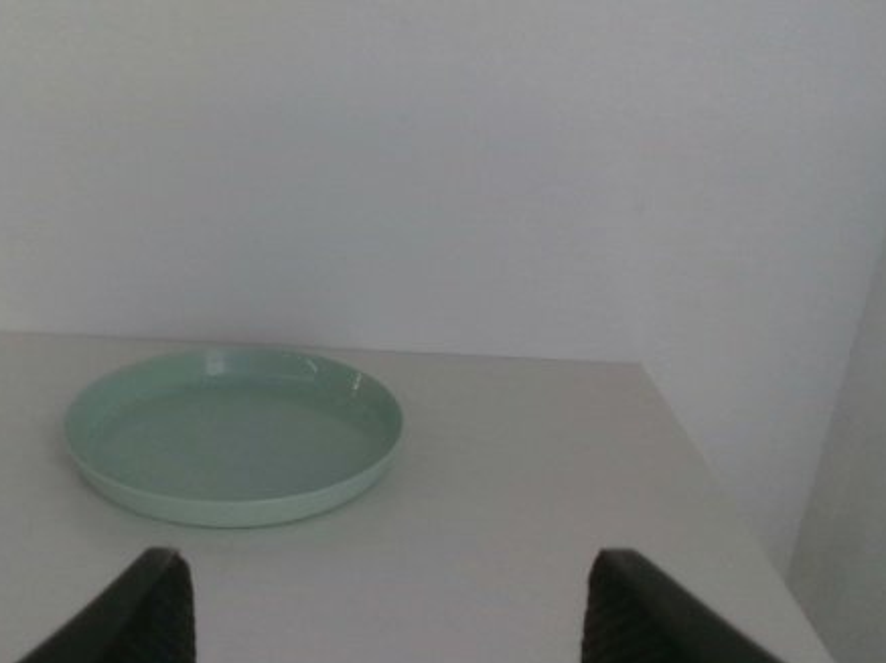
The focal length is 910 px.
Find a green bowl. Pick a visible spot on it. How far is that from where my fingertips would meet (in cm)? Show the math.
Where the fingertips would meet: pixel (389, 617), depth: about 11.9 cm
Green bowl: pixel (222, 436), depth: about 52.9 cm
Ahead = object depth - fingertip depth = 52.9 - 11.9 = 41.0 cm
Right of the fingertips: about -7.2 cm
Down from the fingertips: about 0.7 cm
Total distance = sqrt(ahead^2 + right^2 + down^2) = sqrt(41.0^2 + (-7.2)^2 + 0.7^2) = 41.6 cm
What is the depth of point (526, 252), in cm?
61.8
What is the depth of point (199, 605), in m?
0.388
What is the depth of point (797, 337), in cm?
63.4
